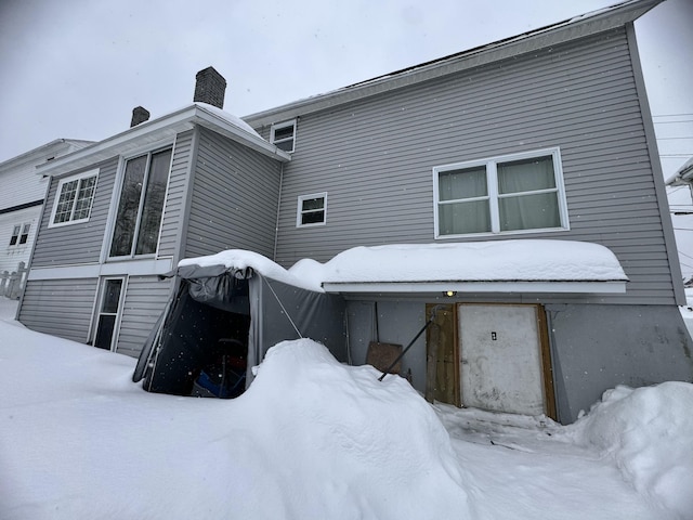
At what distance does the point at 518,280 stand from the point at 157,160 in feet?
27.7

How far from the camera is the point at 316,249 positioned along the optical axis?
8.51 m

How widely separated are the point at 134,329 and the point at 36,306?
429 centimetres

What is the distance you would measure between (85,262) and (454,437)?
9317mm

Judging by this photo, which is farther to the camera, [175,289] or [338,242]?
[338,242]

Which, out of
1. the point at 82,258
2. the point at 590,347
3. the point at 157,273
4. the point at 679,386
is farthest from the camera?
the point at 82,258

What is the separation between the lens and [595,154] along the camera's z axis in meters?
6.22

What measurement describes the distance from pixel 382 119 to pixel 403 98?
757 millimetres

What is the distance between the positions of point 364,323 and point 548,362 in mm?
3711

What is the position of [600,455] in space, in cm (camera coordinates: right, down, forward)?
(338, 260, 414)

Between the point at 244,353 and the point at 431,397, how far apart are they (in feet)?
12.9

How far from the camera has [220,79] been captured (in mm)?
9508

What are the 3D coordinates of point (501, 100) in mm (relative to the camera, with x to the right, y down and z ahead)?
(3623, -3724, 7250)

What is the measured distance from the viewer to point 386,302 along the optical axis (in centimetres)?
724

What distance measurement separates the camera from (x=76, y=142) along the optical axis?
15703 mm

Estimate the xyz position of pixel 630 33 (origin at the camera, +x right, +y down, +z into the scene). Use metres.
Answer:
(5.73, -4.58, 6.27)

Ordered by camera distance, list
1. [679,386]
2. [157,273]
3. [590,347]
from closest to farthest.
[679,386], [590,347], [157,273]

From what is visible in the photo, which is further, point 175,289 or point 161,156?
point 161,156

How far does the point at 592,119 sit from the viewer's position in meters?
6.37

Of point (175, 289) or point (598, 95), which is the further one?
point (598, 95)

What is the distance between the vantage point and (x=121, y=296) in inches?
278

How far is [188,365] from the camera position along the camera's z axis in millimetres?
5508

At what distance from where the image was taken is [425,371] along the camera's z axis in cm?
663
